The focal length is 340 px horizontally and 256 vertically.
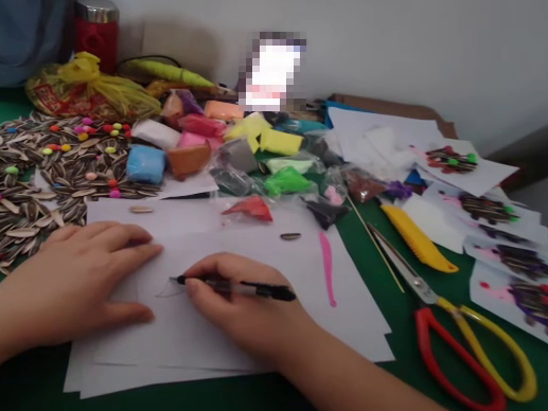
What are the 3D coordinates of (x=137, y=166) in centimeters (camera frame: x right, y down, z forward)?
(-16.5, -6.1, 38.6)

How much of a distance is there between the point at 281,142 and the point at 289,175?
0.327ft

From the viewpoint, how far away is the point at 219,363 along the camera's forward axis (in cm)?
34.0

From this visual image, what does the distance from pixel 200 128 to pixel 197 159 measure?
0.200ft

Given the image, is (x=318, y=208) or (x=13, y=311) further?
(x=318, y=208)

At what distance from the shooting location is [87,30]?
1.174 ft

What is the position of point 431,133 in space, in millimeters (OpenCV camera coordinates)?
(275, -175, 640)

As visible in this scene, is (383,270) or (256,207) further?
(383,270)

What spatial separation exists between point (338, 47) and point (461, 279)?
0.47 m

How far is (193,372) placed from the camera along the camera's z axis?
1.082 feet

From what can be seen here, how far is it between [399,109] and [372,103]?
55 millimetres

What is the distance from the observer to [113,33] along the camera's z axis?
0.40 meters

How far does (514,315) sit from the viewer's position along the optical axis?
19.89 inches

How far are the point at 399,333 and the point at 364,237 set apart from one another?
133mm

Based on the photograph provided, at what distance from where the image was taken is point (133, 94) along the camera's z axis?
39.8 cm

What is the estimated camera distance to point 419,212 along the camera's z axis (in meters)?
0.55

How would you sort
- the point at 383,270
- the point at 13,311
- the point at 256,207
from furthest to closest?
the point at 383,270 → the point at 256,207 → the point at 13,311

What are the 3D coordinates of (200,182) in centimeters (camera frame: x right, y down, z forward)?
(-9.2, -3.8, 42.3)

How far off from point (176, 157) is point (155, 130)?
61 millimetres

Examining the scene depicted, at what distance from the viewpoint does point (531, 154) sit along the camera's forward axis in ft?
2.88

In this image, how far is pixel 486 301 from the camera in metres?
0.51

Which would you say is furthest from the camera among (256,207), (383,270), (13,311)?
(383,270)
